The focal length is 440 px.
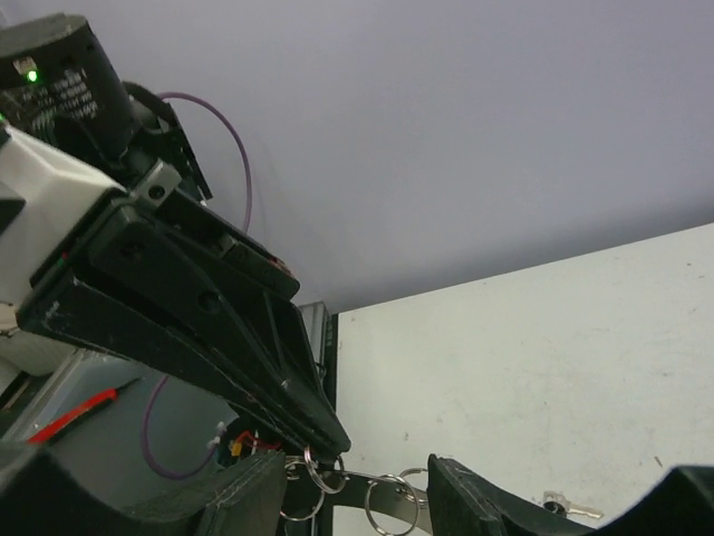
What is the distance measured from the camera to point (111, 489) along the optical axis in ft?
1.97

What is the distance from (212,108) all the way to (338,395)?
0.47m

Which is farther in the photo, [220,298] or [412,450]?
[412,450]

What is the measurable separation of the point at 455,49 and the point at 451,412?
0.51 m

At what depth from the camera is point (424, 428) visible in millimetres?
550

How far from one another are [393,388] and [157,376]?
44.9 cm

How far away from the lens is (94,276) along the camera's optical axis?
0.498ft

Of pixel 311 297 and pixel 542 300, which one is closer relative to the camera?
pixel 542 300

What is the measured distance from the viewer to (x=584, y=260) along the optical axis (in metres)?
0.76

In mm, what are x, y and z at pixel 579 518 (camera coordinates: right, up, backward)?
(212, -238, -410)

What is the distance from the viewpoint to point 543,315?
66.8cm

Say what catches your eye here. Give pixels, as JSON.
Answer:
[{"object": "keyring", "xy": [380, 486]}]

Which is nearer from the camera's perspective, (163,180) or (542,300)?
(163,180)

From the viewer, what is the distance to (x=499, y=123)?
0.70m

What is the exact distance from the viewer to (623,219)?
2.598ft

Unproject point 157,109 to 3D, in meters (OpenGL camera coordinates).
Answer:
(-0.129, 0.103, -0.286)

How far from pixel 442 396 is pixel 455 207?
0.34 meters

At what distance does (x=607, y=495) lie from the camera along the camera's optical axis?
0.42 m
